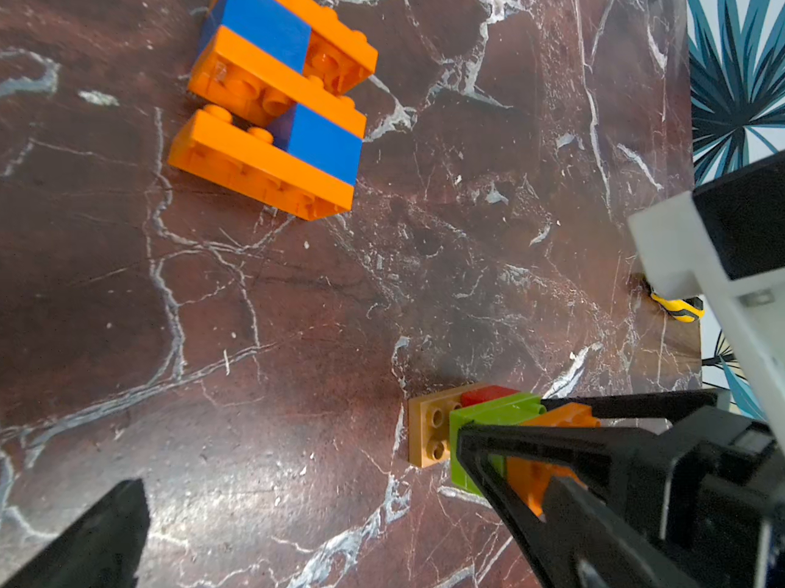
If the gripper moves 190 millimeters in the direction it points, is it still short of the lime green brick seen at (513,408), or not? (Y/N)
N
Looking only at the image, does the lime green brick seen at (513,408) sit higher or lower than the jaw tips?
Higher
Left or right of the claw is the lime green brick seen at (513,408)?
Right
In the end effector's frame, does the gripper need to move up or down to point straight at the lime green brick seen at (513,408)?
Down
